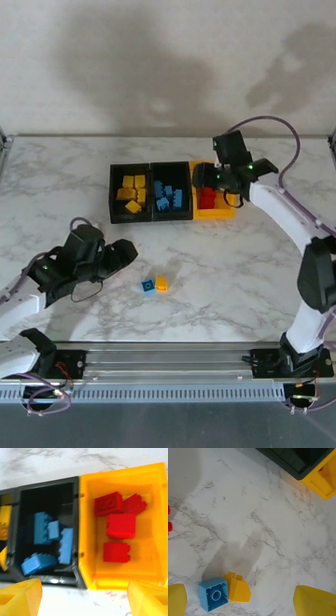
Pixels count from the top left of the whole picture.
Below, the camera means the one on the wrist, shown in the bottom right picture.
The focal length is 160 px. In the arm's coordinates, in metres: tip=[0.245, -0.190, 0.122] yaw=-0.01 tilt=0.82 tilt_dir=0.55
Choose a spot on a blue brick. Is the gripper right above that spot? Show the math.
Blue brick: pixel (214, 595)
Going straight down, the gripper lands at: (174, 560)
Gap right in the picture ≈ 0.040 m
Gap up in the picture ≈ -0.048 m
Picture right, in the arm's axes = (cos(yaw), sin(yaw)) = (cos(-0.01), sin(-0.01)) = (1.000, -0.010)
Picture up, in the arm's axes = (-sin(yaw), cos(yaw)) = (0.010, 1.000)
Move = gap right * picture right + gap up * picture up = 0.040 * (1.000, -0.010) + (-0.048) * (0.010, 1.000) = (0.040, -0.048) m
Target = tip + move = (0.245, -0.190) + (0.040, -0.048) = (0.285, -0.238) m
Length of the move = sqrt(0.040^2 + (-0.048)^2) = 0.062 m
Lined up (within 0.02 m)? 0.062 >= 0.02, so no
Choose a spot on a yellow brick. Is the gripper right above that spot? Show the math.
Yellow brick: pixel (238, 588)
Going straight down, the gripper lands at: (174, 560)
Gap right in the picture ≈ 0.068 m
Gap up in the picture ≈ -0.041 m
Picture right, in the arm's axes = (cos(yaw), sin(yaw)) = (cos(-0.01), sin(-0.01)) = (1.000, -0.010)
Picture up, in the arm's axes = (-sin(yaw), cos(yaw)) = (0.010, 1.000)
Move = gap right * picture right + gap up * picture up = 0.068 * (1.000, -0.010) + (-0.041) * (0.010, 1.000) = (0.068, -0.042) m
Target = tip + move = (0.245, -0.190) + (0.068, -0.042) = (0.313, -0.232) m
Length of the move = sqrt(0.068^2 + (-0.042)^2) = 0.080 m
Lined up (within 0.02 m)? 0.080 >= 0.02, so no
